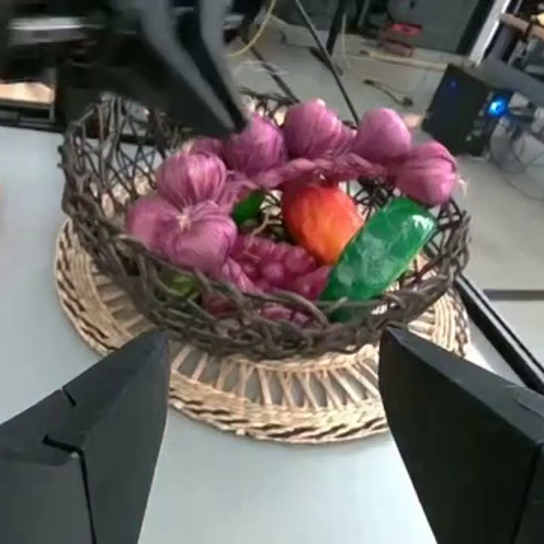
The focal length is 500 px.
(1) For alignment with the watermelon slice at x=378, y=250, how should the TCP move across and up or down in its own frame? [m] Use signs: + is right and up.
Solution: (0.079, -0.044)
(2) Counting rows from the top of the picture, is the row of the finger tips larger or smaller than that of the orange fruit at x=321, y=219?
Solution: larger
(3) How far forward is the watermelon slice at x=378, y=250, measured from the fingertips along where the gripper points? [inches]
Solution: 8.1
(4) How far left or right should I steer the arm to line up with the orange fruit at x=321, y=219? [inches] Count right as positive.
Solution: 2.3
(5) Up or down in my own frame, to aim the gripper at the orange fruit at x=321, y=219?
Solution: down
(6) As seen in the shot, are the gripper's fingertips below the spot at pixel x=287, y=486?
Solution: no
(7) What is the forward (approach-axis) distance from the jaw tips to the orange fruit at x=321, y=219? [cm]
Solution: 31.6
